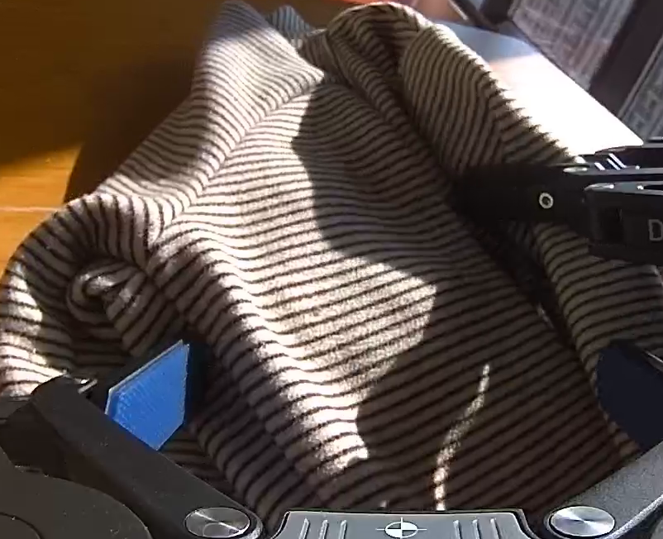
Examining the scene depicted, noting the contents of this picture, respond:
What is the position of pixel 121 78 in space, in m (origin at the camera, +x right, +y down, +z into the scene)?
(-0.099, -0.085, 0.264)

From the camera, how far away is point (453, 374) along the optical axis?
0.136 m

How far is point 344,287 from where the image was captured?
5.74 inches

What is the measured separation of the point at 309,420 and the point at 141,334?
1.66 inches

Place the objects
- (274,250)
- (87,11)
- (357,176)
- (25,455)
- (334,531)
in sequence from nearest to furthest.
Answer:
(334,531) < (25,455) < (274,250) < (357,176) < (87,11)

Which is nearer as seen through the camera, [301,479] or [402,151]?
[301,479]

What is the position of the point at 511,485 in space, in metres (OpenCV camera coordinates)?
(0.037, 0.047, 0.123)

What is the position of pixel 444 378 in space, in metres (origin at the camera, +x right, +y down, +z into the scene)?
(0.025, 0.025, 0.136)

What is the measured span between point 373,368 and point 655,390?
6.0 cm

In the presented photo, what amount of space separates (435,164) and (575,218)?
0.049m

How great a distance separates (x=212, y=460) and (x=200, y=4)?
31.8 centimetres

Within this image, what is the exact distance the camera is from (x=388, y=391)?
0.132 m

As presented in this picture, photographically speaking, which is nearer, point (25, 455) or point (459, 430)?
point (25, 455)

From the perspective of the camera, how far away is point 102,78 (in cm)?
25.9

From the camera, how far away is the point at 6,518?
0.061m

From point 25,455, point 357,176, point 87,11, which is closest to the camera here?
point 25,455

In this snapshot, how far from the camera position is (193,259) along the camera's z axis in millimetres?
132

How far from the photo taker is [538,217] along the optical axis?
0.514 feet

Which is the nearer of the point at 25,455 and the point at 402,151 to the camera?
the point at 25,455

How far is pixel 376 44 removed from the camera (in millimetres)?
195

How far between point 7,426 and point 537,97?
0.440m

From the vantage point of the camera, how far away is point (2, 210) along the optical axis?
0.178 meters

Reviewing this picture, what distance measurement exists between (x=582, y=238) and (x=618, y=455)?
57mm
